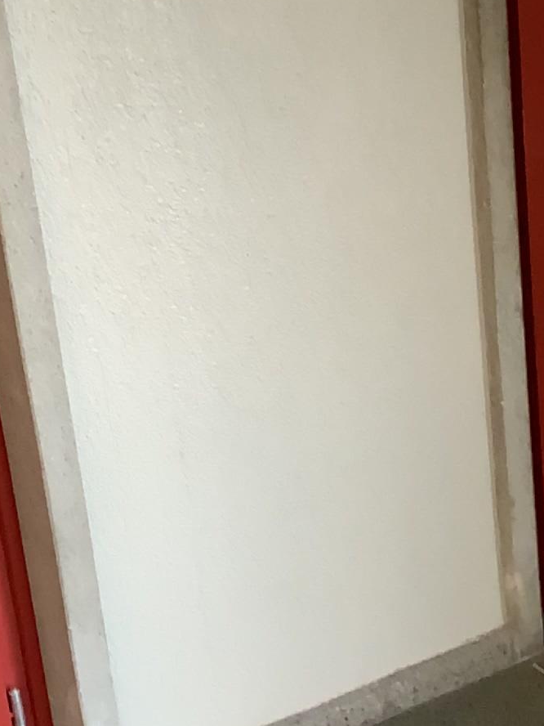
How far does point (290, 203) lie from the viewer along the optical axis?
225 cm

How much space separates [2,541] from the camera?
2254 millimetres

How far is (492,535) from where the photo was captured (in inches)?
106

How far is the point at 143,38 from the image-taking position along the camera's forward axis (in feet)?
6.69

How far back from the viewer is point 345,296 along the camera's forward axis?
236 centimetres

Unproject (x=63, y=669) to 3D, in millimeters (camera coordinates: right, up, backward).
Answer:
(-362, -530, -2278)

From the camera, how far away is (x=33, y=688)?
235 centimetres

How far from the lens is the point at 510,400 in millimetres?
2610

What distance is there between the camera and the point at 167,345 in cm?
221

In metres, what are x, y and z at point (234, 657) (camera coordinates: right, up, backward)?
(-0.07, -0.54, -2.46)

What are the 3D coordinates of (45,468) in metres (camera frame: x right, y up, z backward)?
(-0.37, -0.17, -2.14)

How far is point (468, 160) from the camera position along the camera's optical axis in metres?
2.42
